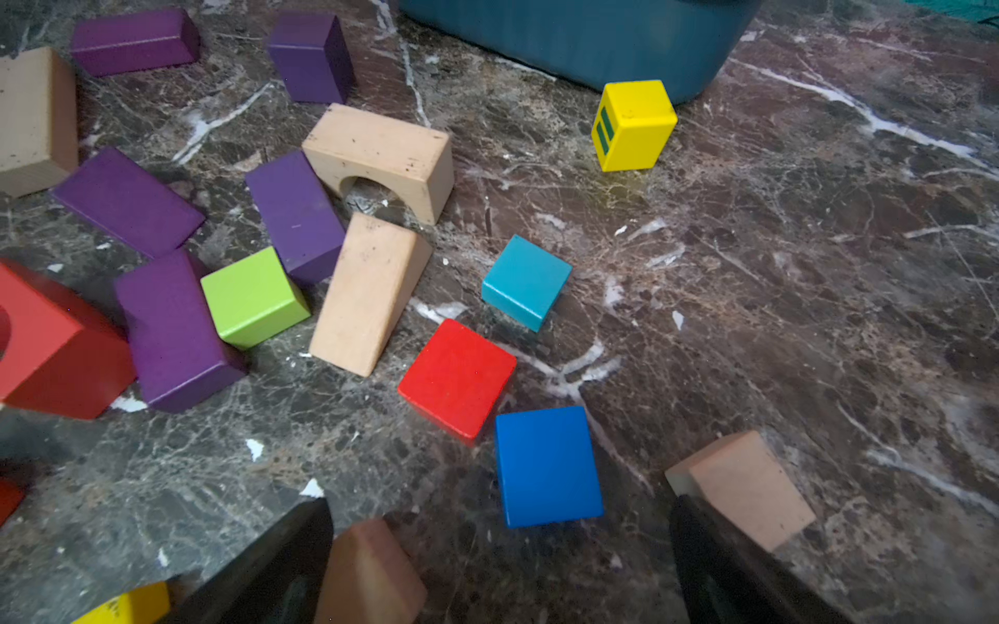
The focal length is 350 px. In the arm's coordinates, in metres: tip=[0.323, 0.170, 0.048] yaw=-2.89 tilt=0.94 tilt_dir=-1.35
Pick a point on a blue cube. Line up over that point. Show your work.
Blue cube: at (545, 465)
Spot straight below the gripper: (493, 519)
Gap right in the picture ≈ 0.015 m
Gap up in the picture ≈ 0.014 m
Picture right, in the arm's axes = (cos(yaw), sin(yaw)) = (cos(-2.89), sin(-2.89)) = (-0.969, -0.249)
Picture up, in the arm's axes = (-sin(yaw), cos(yaw)) = (0.249, -0.969)
Move = gap right · picture right + gap up · picture up = 0.015 · (-0.969, -0.249) + 0.014 · (0.249, -0.969) = (-0.011, -0.017) m
New position = tip + move = (0.323, 0.170) + (-0.011, -0.017) = (0.312, 0.153) m
Length of the move = √((-0.011)² + (-0.017)²) = 0.02025 m
Already lined up (within 0.02 m)? 0.02025 ≥ 0.02, so no
